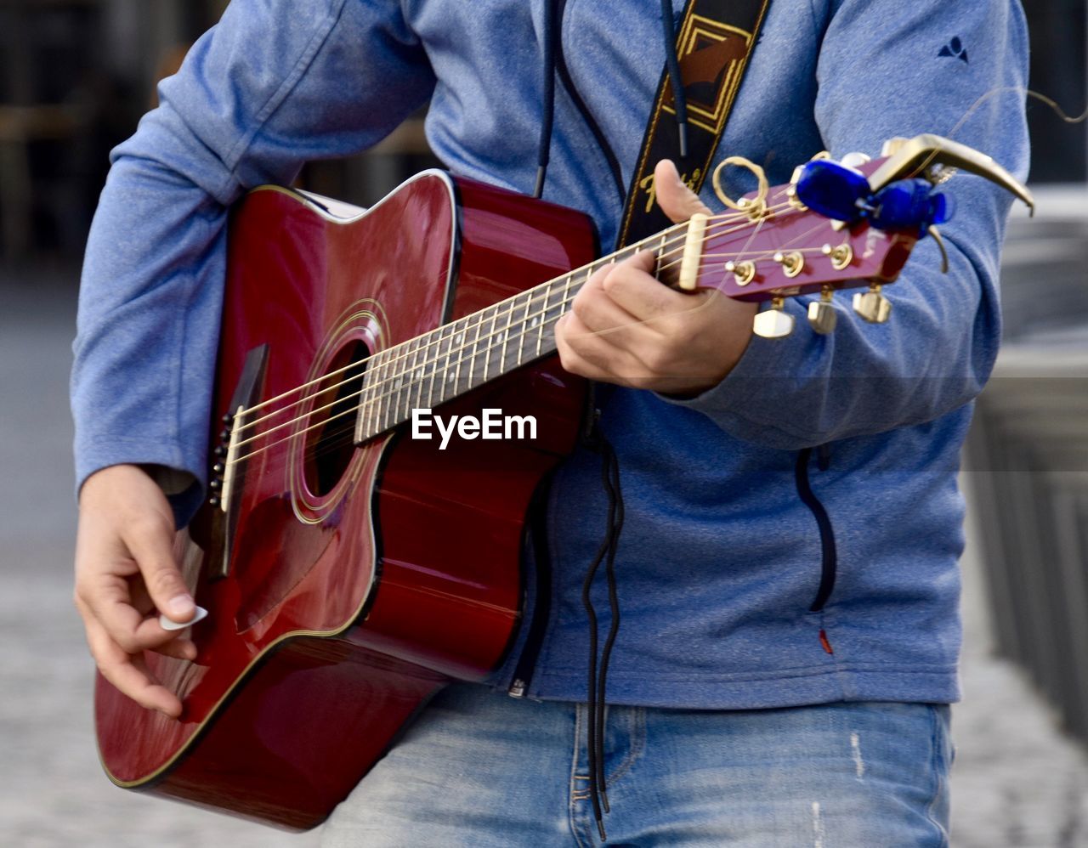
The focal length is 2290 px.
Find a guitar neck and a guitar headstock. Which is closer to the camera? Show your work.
Guitar neck: at (482, 345), depth ≈ 176.4 cm
Guitar headstock: at (830, 230), depth ≈ 147.1 cm
Depths: 147.1 < 176.4
Answer: guitar headstock
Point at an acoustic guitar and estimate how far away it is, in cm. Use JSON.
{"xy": [409, 514], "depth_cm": 181.7}
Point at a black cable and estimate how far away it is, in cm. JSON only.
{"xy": [613, 600], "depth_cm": 180.4}
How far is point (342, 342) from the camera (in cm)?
200.5
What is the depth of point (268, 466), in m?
2.07
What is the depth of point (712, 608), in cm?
179.8
